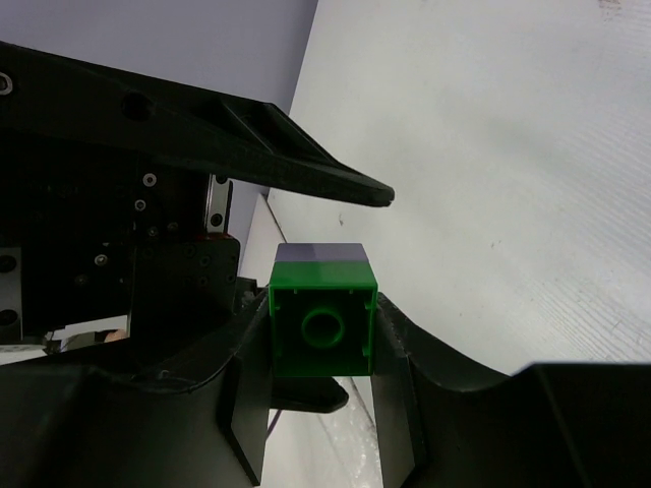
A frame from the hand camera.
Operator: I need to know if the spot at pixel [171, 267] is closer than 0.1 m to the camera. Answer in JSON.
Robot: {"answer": false}
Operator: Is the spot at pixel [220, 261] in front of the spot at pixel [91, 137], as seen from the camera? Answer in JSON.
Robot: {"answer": false}
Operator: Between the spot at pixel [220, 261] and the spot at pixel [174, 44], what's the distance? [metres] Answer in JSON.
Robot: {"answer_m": 0.587}
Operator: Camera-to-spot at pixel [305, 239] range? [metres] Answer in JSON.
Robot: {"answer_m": 0.645}
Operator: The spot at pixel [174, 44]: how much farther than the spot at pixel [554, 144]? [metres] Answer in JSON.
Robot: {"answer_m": 0.356}
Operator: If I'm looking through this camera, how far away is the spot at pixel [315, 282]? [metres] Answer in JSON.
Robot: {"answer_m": 0.115}
